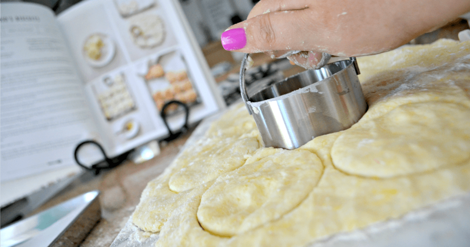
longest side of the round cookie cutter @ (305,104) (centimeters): 7
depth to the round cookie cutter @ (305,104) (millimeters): 192
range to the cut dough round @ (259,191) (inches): 7
